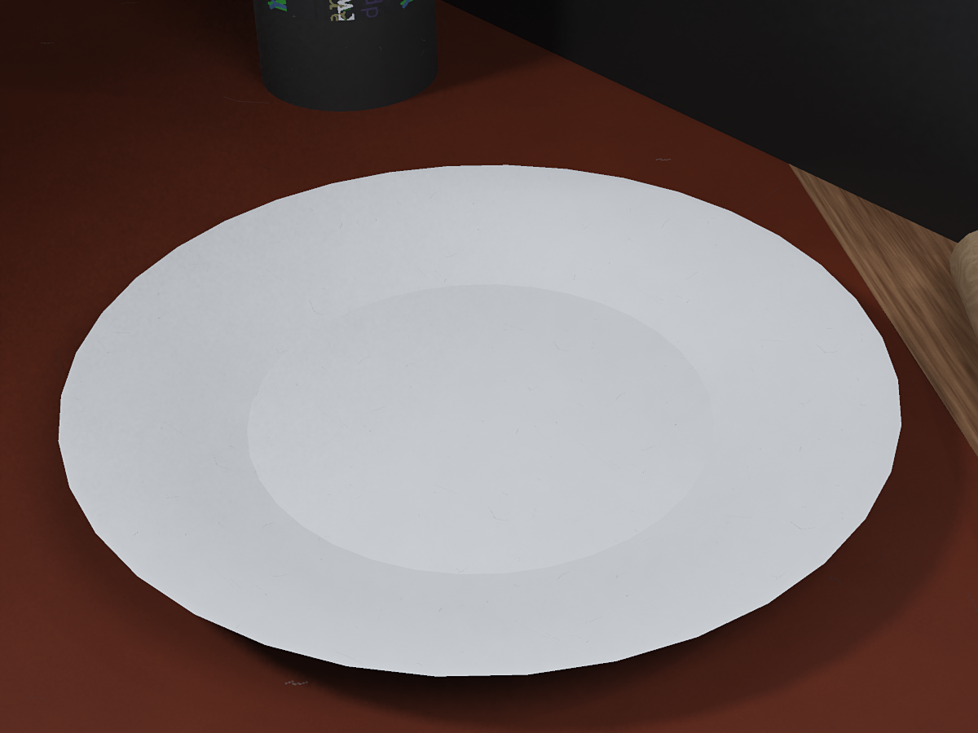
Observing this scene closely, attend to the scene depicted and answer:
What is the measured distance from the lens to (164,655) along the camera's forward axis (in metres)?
0.40

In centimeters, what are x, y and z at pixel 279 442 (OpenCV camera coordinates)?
(-6.2, 2.3, 45.9)

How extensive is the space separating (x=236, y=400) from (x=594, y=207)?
148mm

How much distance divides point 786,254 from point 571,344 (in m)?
0.08

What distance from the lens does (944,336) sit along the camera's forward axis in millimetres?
503

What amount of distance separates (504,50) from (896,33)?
0.20m

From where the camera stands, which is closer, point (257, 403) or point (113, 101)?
point (257, 403)

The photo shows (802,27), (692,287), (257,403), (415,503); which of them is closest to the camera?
(415,503)

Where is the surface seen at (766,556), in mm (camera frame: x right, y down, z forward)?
(71, 49, 397)

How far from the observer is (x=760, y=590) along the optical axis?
0.38m

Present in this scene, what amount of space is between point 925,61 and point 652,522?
8.10 inches

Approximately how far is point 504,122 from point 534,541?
0.25m

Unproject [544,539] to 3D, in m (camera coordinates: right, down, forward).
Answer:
(0.015, 0.047, 0.423)

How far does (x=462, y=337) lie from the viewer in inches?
19.70

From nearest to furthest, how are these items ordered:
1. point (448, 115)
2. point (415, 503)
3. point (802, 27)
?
1. point (415, 503)
2. point (802, 27)
3. point (448, 115)

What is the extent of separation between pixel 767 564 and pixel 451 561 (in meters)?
0.08

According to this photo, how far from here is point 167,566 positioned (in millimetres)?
395

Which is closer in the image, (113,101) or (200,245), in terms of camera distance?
(200,245)

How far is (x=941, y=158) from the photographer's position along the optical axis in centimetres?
53.9

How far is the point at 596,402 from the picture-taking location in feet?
1.55

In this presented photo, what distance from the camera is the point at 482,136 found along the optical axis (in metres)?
0.62

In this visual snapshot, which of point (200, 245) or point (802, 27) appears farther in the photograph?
point (802, 27)

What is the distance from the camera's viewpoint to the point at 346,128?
627 millimetres
